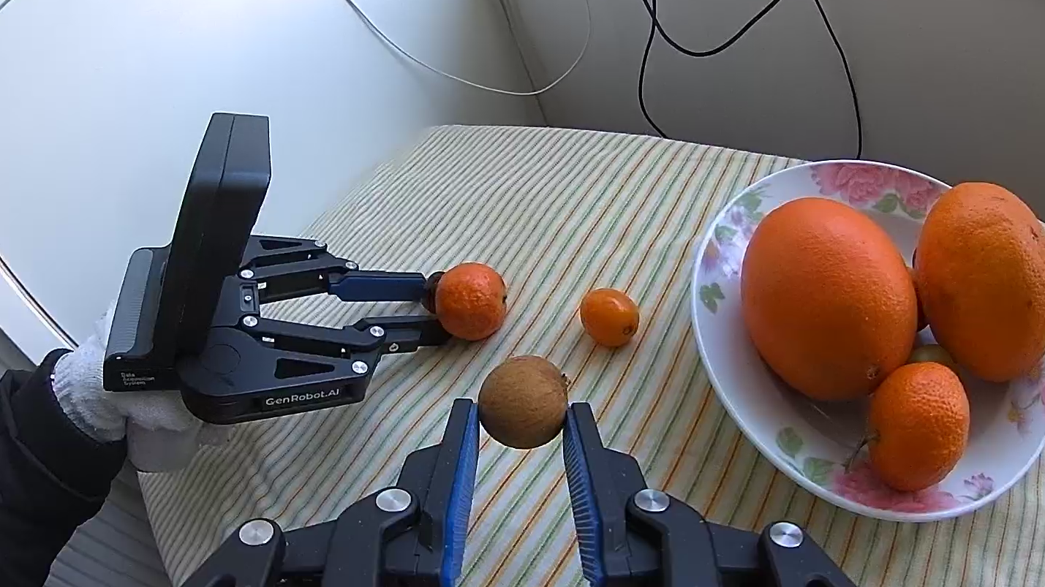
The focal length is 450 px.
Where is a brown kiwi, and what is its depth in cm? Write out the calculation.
Pixel: (522, 401)
Edge pixels: (522, 356), (522, 448)
Size in the image = 448 − 356 = 92 px
Physical size ≈ 2.5 cm
Distance = focal length × physical size ÷ size in the image = 450 × 2.5 ÷ 92 = 12.2 cm
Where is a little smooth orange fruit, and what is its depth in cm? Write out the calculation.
Pixel: (608, 312)
Edge pixels: (580, 317), (638, 317)
Size in the image = 638 − 580 = 58 px
Physical size ≈ 2.6 cm
Distance = focal length × physical size ÷ size in the image = 450 × 2.6 ÷ 58 = 20.2 cm
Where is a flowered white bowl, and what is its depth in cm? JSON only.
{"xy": [806, 438], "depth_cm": 11.8}
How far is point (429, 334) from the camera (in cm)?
23.2
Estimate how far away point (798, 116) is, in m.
0.376
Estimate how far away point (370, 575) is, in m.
0.057
